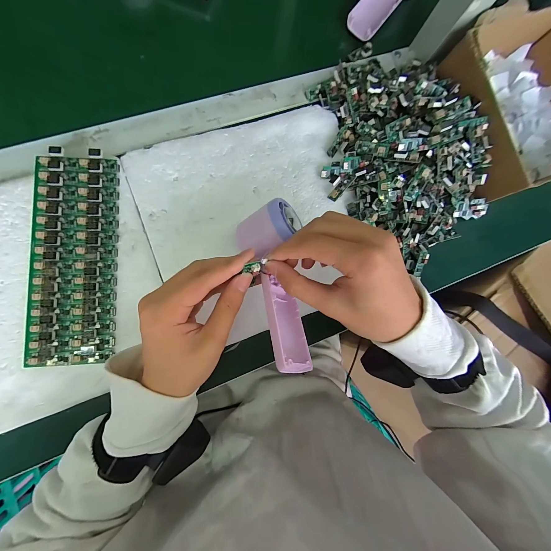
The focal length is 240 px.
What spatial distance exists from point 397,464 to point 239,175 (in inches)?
13.19

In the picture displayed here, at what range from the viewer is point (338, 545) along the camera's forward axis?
0.167m

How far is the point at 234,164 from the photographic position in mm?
300

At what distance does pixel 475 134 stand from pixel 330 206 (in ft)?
0.591

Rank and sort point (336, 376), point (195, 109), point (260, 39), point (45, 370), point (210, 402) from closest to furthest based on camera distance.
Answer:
point (45, 370), point (195, 109), point (210, 402), point (336, 376), point (260, 39)

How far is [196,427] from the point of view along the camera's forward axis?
0.248 metres

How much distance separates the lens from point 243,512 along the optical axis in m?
0.195

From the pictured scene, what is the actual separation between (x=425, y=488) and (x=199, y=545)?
0.175m

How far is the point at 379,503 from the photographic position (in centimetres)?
19.5

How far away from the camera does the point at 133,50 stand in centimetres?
64.2

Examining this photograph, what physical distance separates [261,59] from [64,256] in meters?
0.830

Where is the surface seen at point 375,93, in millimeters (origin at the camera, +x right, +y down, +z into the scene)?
(119, -217, 292)

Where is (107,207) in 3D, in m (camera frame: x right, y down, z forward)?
(-0.184, -0.075, 0.268)

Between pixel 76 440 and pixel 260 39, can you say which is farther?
pixel 260 39

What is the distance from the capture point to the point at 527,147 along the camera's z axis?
13.18 inches

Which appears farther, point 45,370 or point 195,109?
point 195,109

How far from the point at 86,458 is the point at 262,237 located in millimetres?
249

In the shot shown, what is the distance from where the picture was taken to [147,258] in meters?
0.279

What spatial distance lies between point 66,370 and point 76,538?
5.62 inches

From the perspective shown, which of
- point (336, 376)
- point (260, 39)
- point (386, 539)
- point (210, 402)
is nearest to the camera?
point (386, 539)

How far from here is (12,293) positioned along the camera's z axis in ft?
0.826

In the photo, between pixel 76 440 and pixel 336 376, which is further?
pixel 336 376

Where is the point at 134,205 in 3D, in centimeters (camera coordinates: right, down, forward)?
(-16.2, -8.0, 28.0)
